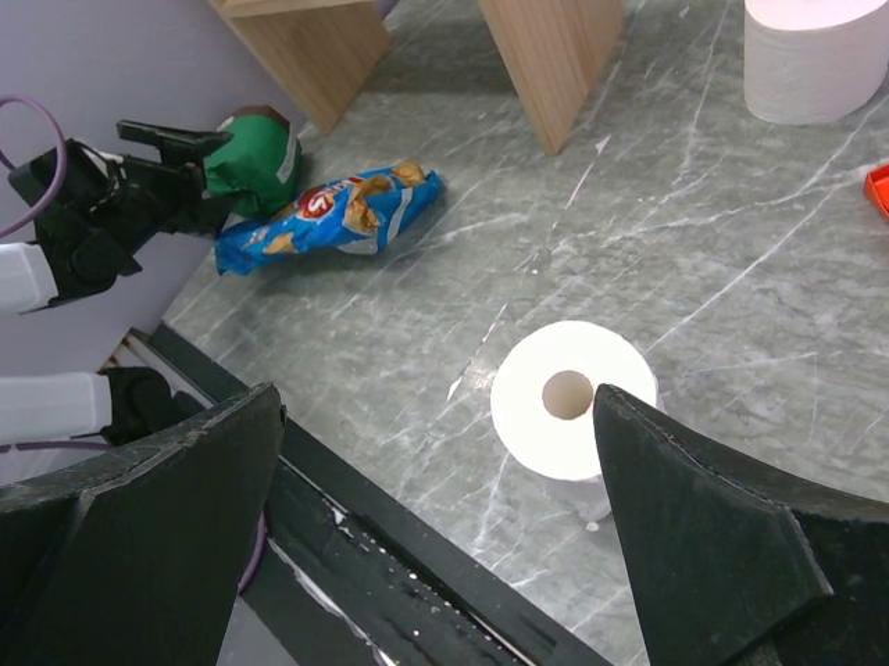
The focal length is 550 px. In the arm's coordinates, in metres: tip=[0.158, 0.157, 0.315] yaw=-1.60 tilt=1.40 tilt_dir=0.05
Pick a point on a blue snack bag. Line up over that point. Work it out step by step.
Blue snack bag: at (356, 214)
Spot straight below the gripper: (642, 545)
Gap right in the picture ≈ -0.207 m
Gap up in the picture ≈ 0.305 m
Picture right, in the arm's axes = (cos(yaw), sin(yaw)) = (cos(-1.60), sin(-1.60)) = (-0.029, -1.000)
Picture up, in the arm's axes = (-sin(yaw), cos(yaw)) = (1.000, -0.029)
Move = gap right × picture right + gap up × picture up = -0.207 × (-0.029, -1.000) + 0.305 × (1.000, -0.029) = (0.311, 0.198) m
New position = tip + move = (0.158, 0.157) + (0.311, 0.198) = (0.469, 0.355) m
Distance to move = √(0.311² + 0.198²) = 0.369 m
Lined up to begin with (within 0.02 m)? 0.369 ≥ 0.02, so no
